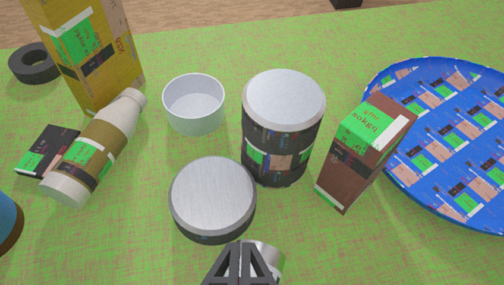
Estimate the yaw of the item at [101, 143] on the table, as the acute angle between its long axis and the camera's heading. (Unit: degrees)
16

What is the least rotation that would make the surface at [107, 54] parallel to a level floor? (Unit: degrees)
90

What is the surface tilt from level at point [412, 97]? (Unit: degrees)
0

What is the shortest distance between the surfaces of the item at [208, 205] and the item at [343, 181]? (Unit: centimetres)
6

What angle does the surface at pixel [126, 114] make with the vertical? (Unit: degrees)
44

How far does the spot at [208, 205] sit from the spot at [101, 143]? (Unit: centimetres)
13

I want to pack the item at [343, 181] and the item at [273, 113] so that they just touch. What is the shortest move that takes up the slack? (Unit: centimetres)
2

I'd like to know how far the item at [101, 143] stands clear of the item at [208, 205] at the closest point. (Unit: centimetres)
7

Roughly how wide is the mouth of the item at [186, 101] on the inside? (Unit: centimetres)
7

